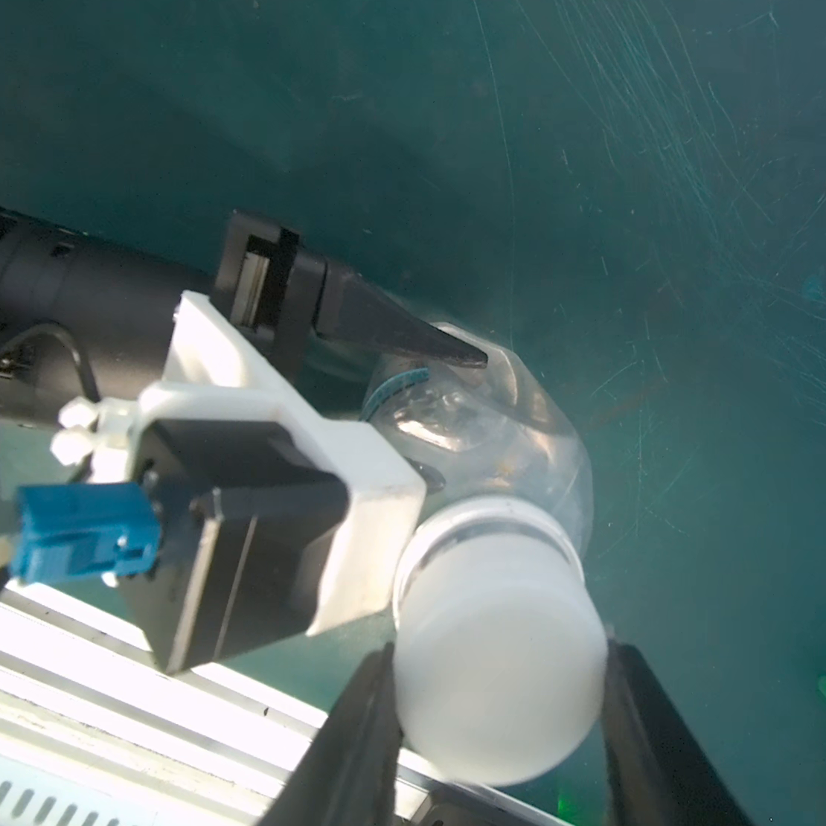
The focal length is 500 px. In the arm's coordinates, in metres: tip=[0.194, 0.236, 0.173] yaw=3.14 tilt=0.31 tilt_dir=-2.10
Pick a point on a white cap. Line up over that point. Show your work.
White cap: at (498, 661)
Going straight down, the gripper lands at: (485, 682)
Offset right in the picture ~ 0.001 m
Offset up in the picture ~ 0.009 m
Picture right, in the arm's axes = (cos(yaw), sin(yaw)) = (cos(3.14), sin(3.14)) = (-1.000, 0.002)
Picture up, in the arm's axes = (-sin(yaw), cos(yaw)) = (-0.002, -1.000)
Move = offset right * picture right + offset up * picture up = 0.001 * (-1.000, 0.002) + 0.009 * (-0.002, -1.000) = (-0.001, -0.009) m
Goal = tip + move = (0.194, 0.236) + (-0.001, -0.009) = (0.193, 0.227) m
Length of the move = sqrt((-0.001)**2 + (-0.009)**2) = 0.009 m
Lined up before moving (within 0.02 m)? 0.009 < 0.02, so yes
